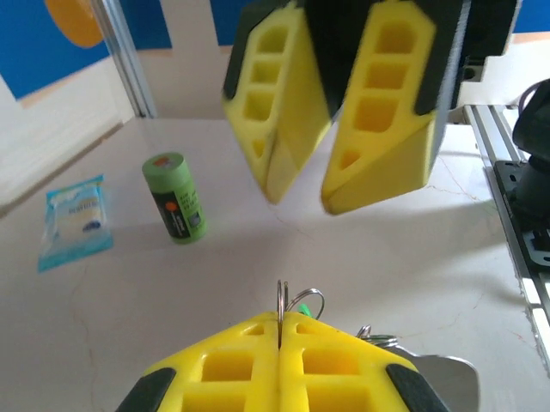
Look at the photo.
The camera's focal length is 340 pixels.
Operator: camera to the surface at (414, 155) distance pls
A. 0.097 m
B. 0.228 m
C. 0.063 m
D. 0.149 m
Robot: A
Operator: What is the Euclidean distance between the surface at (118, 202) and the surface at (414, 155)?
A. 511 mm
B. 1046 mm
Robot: A
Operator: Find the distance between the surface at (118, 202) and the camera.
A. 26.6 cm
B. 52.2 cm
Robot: B
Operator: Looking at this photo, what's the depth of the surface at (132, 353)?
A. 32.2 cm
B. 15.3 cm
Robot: A
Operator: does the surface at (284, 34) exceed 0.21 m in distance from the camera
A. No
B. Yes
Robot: A
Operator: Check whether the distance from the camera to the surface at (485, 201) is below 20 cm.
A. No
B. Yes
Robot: A
